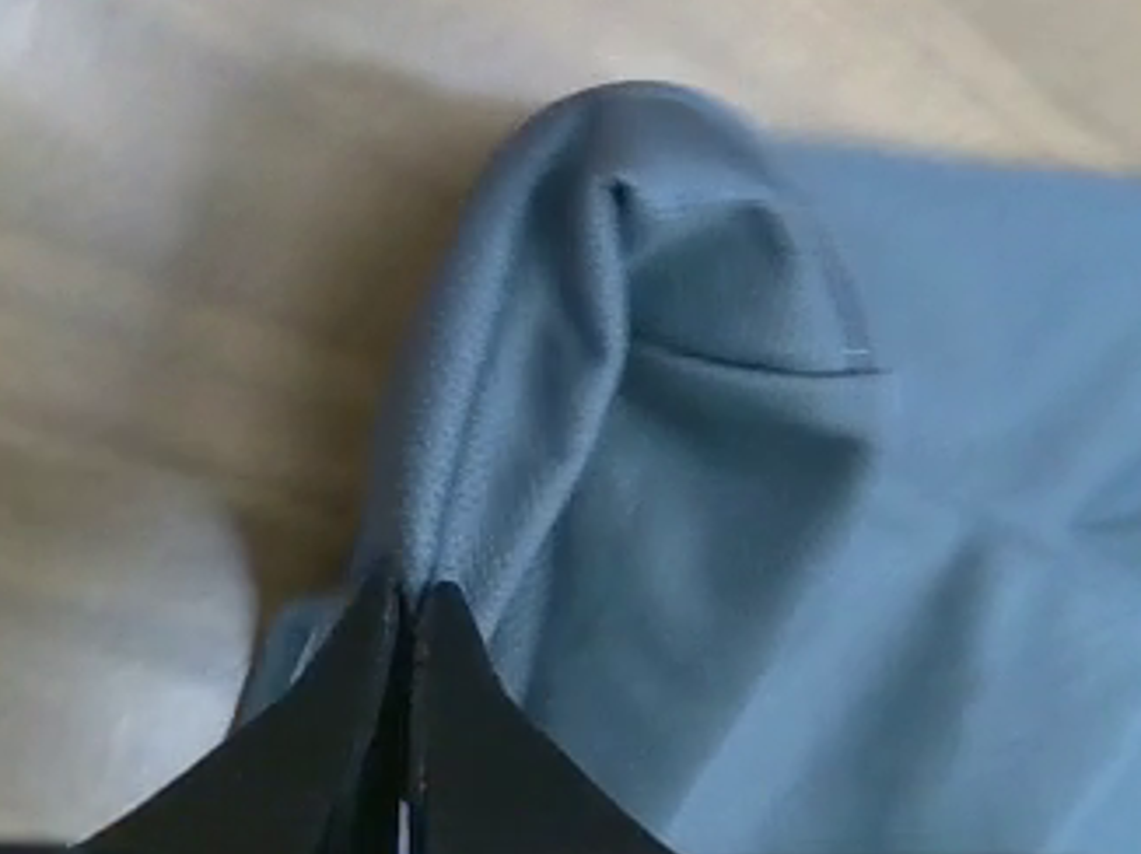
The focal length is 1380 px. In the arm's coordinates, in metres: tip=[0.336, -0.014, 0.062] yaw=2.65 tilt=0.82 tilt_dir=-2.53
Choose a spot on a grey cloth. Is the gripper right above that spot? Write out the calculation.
Grey cloth: pixel (904, 509)
Where the gripper would land: (278, 526)
Gap right in the picture ≈ 0.108 m
Gap up in the picture ≈ -0.007 m
Picture right, in the arm's axes = (cos(yaw), sin(yaw)) = (cos(2.65), sin(2.65)) = (-0.882, 0.472)
Picture up, in the arm's axes = (-sin(yaw), cos(yaw)) = (-0.472, -0.882)
Move = gap right * picture right + gap up * picture up = 0.108 * (-0.882, 0.472) + (-0.007) * (-0.472, -0.882) = (-0.092, 0.057) m
Target = tip + move = (0.336, -0.014) + (-0.092, 0.057) = (0.244, 0.043) m
Distance to move = sqrt((-0.092)^2 + 0.057^2) = 0.108 m
Lined up (within 0.02 m)? 0.108 >= 0.02, so no
